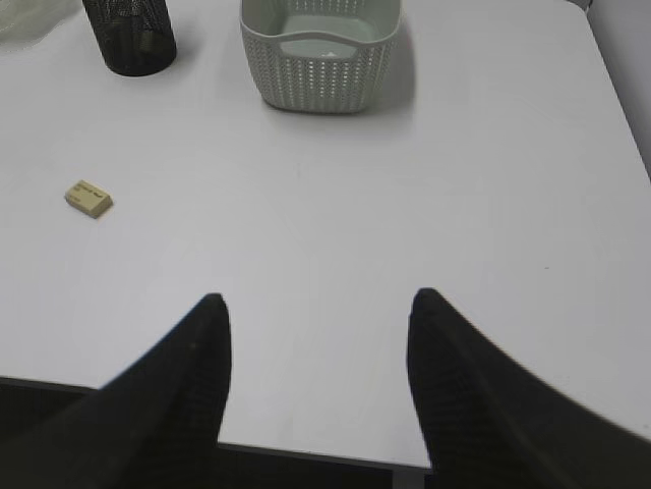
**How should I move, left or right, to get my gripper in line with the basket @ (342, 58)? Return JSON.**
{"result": "right"}

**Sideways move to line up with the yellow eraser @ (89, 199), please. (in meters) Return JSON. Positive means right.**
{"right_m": -0.183}

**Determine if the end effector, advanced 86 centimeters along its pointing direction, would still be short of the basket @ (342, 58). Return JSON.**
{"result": false}

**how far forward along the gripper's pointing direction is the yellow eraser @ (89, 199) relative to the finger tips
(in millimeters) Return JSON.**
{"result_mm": 283}

